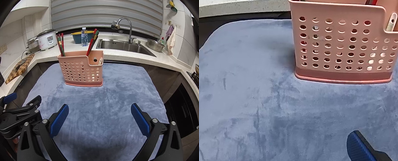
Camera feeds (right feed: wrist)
- measured depth of the point at (311, 120) (centimetres): 27.5
- dist the spoon handle seen at (391, 21) to the point at (311, 120) (centimetres): 21.6
- depth reading for the spoon handle seen at (391, 21) (centimetres): 29.1
- the grey cloth seen at (298, 124) z-depth (centimetres): 27.0
- camera distance the point at (220, 39) minus the point at (338, 82) (centimetres): 11.7
- measured depth of the point at (233, 46) (centimetres): 41.5
- the point at (290, 77) distance from lens (centimetres): 33.8
- the point at (335, 137) camera distance (centimetres): 25.4
